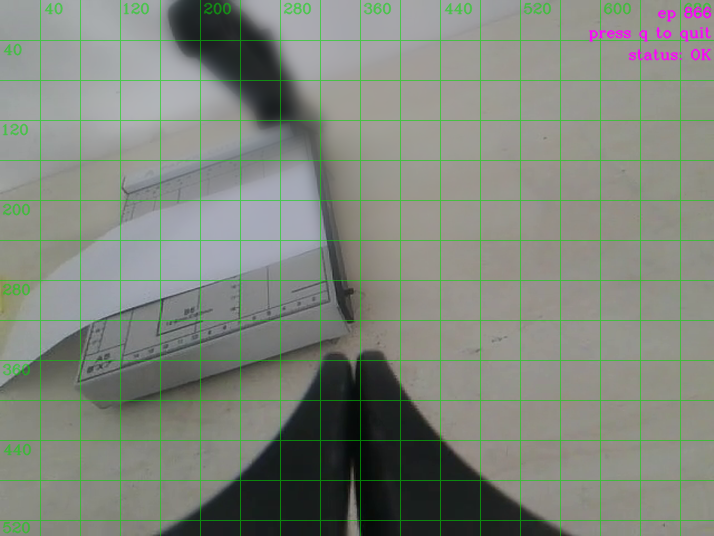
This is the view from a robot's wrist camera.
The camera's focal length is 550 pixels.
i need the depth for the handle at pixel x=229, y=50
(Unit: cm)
19.5
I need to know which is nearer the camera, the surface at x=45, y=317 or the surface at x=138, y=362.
surface at x=138, y=362
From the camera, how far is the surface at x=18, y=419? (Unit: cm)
40.0
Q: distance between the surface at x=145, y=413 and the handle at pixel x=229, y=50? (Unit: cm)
26.8
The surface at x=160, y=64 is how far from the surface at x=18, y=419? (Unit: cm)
37.2
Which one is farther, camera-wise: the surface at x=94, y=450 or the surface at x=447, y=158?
surface at x=447, y=158
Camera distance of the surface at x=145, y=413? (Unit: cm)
36.9
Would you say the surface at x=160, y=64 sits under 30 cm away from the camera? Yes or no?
No.
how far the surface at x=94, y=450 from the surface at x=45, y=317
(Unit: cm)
11.8
